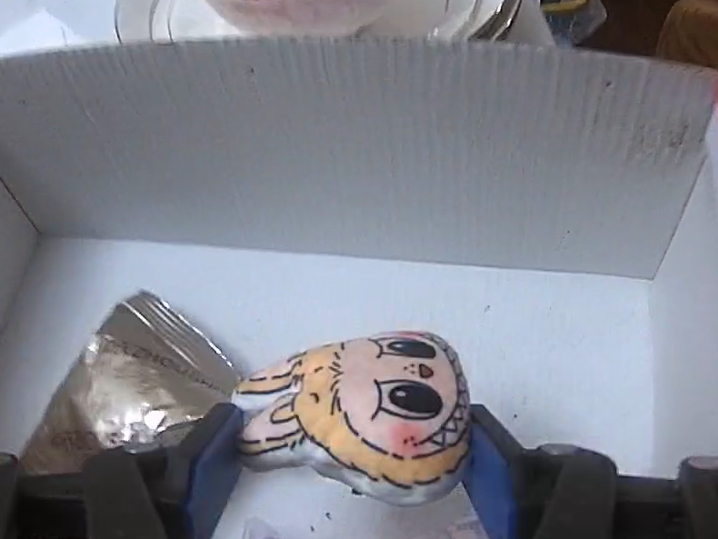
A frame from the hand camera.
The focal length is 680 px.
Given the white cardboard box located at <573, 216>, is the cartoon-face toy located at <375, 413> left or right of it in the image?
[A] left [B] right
[A]
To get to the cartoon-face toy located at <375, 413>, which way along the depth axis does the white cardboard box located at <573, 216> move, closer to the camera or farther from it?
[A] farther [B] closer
[B]
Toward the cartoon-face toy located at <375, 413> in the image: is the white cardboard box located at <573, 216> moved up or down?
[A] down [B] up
[A]
